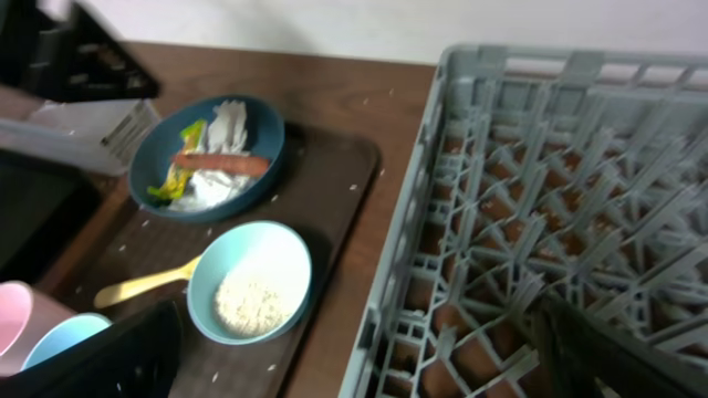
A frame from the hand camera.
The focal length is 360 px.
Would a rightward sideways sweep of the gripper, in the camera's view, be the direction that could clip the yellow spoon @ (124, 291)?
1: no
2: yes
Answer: 1
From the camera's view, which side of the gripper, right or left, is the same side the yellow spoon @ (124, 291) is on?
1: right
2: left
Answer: 2
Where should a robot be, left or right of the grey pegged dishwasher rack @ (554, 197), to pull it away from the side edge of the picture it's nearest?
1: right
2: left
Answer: 2
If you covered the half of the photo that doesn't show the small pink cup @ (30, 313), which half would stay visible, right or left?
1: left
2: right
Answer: 1
